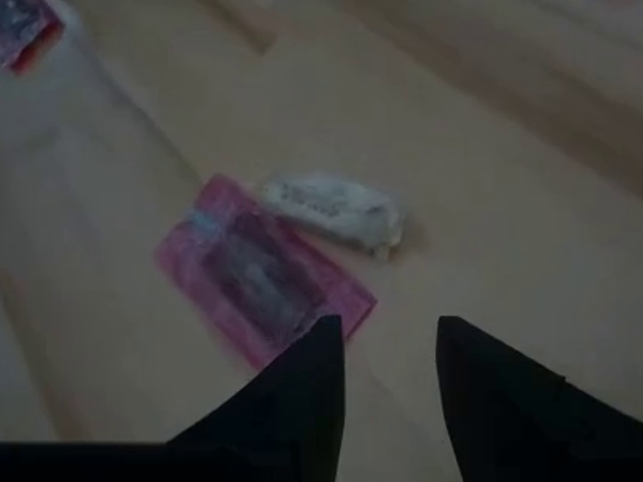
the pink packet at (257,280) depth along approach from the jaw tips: 12 cm
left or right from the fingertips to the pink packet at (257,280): left
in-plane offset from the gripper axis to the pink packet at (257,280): 5 cm left, 4 cm down
